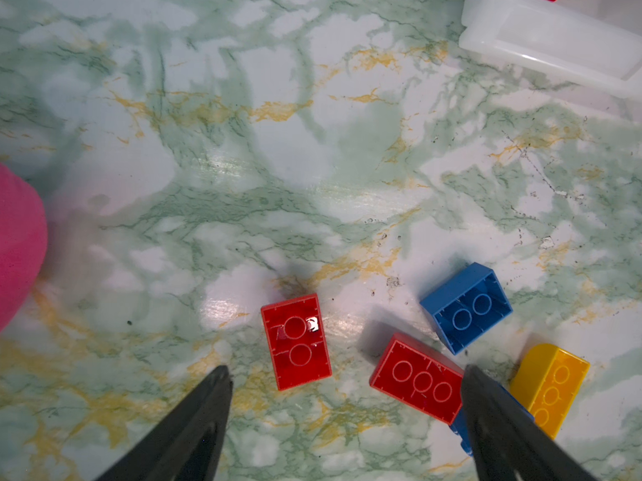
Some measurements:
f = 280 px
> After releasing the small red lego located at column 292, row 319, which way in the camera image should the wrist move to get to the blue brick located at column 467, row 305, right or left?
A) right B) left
A
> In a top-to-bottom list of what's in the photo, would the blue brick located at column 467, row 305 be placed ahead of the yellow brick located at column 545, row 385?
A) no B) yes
B
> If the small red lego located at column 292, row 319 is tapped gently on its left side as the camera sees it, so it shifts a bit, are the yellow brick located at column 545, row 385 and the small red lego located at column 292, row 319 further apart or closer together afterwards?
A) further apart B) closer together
B
